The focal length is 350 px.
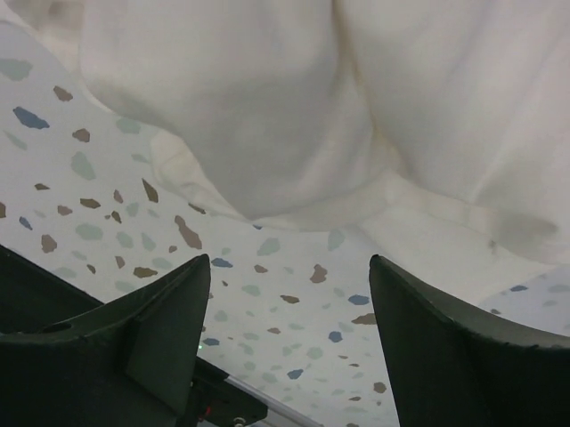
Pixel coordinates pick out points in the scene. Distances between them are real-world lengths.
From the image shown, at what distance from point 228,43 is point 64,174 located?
0.564 feet

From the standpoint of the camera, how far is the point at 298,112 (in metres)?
0.14

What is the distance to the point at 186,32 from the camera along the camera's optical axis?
11.1 cm

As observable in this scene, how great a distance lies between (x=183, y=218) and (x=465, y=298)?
21.4cm

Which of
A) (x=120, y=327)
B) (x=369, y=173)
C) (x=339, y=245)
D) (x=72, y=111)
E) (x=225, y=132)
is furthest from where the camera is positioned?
(x=339, y=245)

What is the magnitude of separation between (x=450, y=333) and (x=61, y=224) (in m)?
0.27

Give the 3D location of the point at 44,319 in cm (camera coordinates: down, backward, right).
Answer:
(9.2, -31.5, -22.6)

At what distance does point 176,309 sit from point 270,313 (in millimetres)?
195

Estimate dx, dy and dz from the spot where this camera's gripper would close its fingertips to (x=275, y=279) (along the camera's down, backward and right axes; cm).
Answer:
(2.8, -11.7, -1.1)

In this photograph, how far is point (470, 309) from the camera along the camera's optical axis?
8.7 centimetres

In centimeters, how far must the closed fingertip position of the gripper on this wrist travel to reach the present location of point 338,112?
6.7

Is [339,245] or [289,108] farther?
[339,245]

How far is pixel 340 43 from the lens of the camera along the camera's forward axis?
0.13 m

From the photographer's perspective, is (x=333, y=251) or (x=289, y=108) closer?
(x=289, y=108)

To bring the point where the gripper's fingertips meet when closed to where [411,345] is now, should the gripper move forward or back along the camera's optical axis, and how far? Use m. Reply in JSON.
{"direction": "back", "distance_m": 0.054}

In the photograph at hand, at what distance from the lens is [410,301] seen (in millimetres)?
96

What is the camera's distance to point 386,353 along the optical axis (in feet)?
0.40

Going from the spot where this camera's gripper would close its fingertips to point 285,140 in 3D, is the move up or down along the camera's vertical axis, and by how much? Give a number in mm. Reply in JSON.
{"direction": "up", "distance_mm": 50}

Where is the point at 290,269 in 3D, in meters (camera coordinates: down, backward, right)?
(0.038, -0.259, -0.001)

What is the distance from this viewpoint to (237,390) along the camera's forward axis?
1.196 feet

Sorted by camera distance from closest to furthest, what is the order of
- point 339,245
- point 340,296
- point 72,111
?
point 72,111 < point 339,245 < point 340,296

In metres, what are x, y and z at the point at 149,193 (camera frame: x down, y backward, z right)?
(-0.017, -0.228, -0.094)

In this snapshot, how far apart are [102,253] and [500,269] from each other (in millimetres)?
291

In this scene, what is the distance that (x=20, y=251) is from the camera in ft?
0.89

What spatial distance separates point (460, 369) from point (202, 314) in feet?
0.31

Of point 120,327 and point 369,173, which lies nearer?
point 120,327

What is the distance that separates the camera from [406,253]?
9.47 inches
